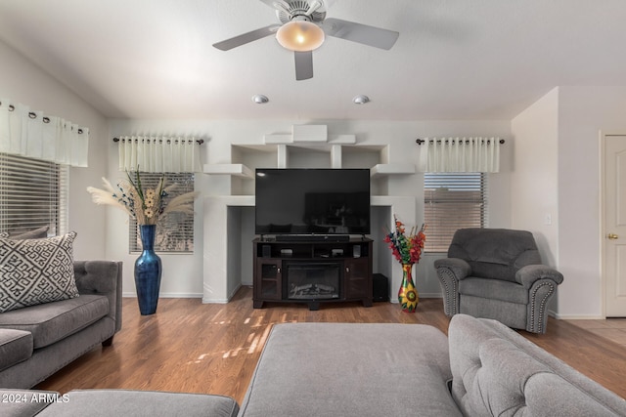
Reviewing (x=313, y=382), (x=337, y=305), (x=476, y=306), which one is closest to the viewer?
(x=313, y=382)

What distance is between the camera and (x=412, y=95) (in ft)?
10.3

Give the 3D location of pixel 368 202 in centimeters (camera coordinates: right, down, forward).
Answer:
(68, -7, 354)

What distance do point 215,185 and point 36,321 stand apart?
2.35m

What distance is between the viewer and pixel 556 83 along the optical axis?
9.48 ft

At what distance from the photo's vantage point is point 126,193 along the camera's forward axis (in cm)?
364

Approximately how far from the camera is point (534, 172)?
132 inches

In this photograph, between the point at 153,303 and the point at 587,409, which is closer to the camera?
the point at 587,409

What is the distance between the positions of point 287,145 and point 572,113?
3138mm

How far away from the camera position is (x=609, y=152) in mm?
2992

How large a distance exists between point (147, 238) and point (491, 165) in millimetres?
4200

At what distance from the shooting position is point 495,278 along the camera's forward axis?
9.77 feet

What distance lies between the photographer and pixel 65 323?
1.81 metres

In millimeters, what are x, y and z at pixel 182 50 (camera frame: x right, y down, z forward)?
(-1073, -1303, 2371)

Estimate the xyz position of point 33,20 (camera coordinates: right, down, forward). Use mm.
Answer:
(-1997, -1343, 2062)

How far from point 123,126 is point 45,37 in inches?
63.9

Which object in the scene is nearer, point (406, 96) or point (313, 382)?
point (313, 382)

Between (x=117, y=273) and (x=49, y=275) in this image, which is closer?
(x=49, y=275)

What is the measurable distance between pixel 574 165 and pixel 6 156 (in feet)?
17.6

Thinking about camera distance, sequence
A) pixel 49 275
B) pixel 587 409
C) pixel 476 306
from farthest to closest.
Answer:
1. pixel 476 306
2. pixel 49 275
3. pixel 587 409

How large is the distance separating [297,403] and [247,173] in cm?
332

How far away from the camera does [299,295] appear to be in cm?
336

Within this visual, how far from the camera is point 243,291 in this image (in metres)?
3.98
